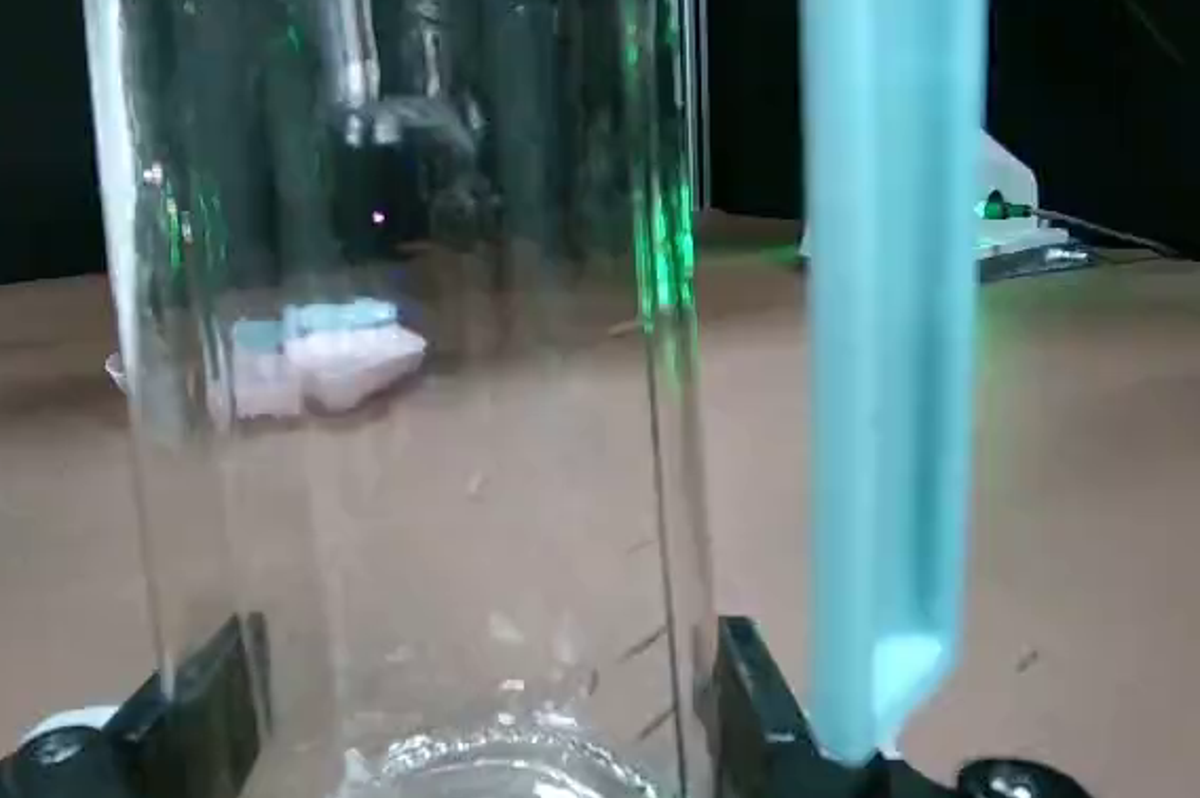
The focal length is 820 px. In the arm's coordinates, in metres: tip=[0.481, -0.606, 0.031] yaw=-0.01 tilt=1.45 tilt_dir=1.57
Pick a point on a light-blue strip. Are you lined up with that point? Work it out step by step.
Light-blue strip: at (884, 271)
Going straight down, the gripper lands at: (502, 780)
Error right in the picture: about 0.054 m
Error up in the picture: about -0.048 m (measured parallel to the ground, though from here the point appears above the landing spot)
Picture right, in the arm's axes = (cos(yaw), sin(yaw)) = (cos(-0.01), sin(-0.01)) = (1.000, -0.010)
Picture up, in the arm's axes = (-sin(yaw), cos(yaw)) = (0.010, 1.000)
Move = error right * picture right + error up * picture up = 0.054 * (1.000, -0.010) + (-0.048) * (0.010, 1.000) = (0.054, -0.049) m
New position = tip + move = (0.481, -0.606) + (0.054, -0.049) = (0.535, -0.655) m
Length of the move = sqrt(0.054^2 + (-0.049)^2) = 0.073 m
Lined up (within 0.02 m)? 0.073 >= 0.02, so no
